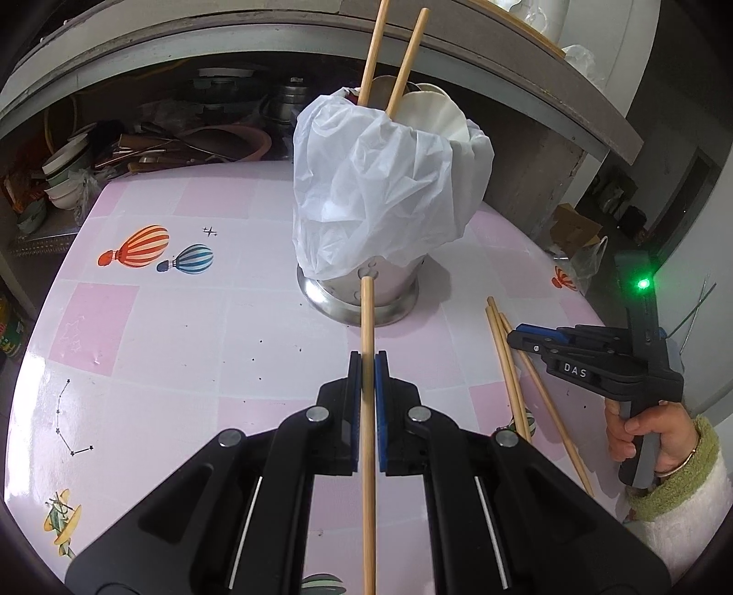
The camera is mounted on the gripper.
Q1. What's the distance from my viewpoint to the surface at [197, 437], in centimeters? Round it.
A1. 15 cm.

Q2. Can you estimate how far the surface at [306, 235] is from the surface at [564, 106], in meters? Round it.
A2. 0.40 m.

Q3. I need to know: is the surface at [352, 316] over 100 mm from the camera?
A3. Yes.

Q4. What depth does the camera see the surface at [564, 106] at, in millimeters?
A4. 262 mm.

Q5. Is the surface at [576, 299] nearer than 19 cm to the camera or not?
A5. No.

